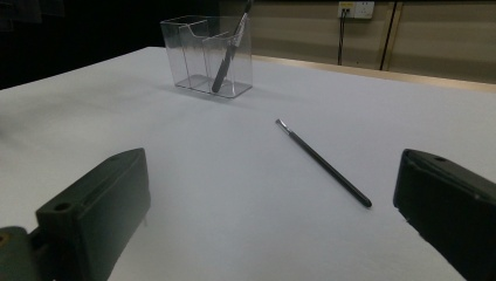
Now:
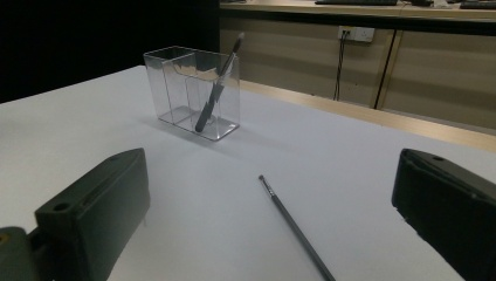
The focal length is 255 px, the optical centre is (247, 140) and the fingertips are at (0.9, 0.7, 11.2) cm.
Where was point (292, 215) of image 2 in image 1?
[310, 145]
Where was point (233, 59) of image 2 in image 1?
[245, 19]
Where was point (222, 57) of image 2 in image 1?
[234, 21]
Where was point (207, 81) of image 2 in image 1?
[222, 42]
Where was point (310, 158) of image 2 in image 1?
[322, 106]
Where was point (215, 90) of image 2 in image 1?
[230, 49]
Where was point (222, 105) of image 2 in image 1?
[236, 71]
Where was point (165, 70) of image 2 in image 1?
[182, 36]
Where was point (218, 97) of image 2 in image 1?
[233, 55]
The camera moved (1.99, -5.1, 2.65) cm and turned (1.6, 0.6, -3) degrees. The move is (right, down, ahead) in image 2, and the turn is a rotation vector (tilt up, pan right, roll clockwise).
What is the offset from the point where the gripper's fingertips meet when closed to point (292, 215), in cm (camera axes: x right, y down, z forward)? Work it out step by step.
In image 1: (310, 145)
Lens distortion: small
Corrected for the turn = (310, 145) rotated by (-1.6, -0.6, 3) degrees = (307, 155)
Parallax in y = 155 - 215 = -60 px
Pixels from centre = 155 - 140 = 15 px
Depth = (focal length · move down - pixels from centre · move ahead) / parallax = (255 · (-5.1) - 15 · 2.65) / (-60) = (-1300.5 - 39.75) / (-60) = -1340.25 / (-60) = 22.3 cm
Right of the camera = (x - centre x) · depth / focal length = (292 - 247) · 22.3 / 255 = 3.9 cm
Down from the camera = (y - centre y) · depth / focal length = (215 - 140) · 22.3 / 255 = 6.6 cm
From the fingertips = (right, down, depth) - fingertips = (3.9, 6.6, 22.3) - (0.9, 0.7, 11.2) = (3.0, 5.9, 11.1) cm
Between the fingers? no
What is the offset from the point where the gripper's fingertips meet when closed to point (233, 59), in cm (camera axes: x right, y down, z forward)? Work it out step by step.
In image 1: (245, 19)
Lens distortion: small
Corrected for the turn = (245, 19) rotated by (-1.6, -0.6, 3) degrees = (248, 28)
Parallax in y = 28 - 59 = -31 px
Pixels from centre = 28 - 140 = -112 px
Depth = (focal length · move down - pixels from centre · move ahead) / parallax = (255 · (-5.1) - (-112) · 2.65) / (-31) = (-1300.5 - (-296.8)) / (-31) = -1003.7 / (-31) = 32.4 cm
Right of the camera = (x - centre x) · depth / focal length = (233 - 247) · 32.4 / 255 = -1.8 cm
Down from the camera = (y - centre y) · depth / focal length = (59 - 140) · 32.4 / 255 = -10.3 cm
From the fingertips = (right, down, depth) - fingertips = (-1.8, -10.3, 32.4) - (0.9, 0.7, 11.2) = (-2.7, -11.0, 21.2) cm
Between the fingers? no
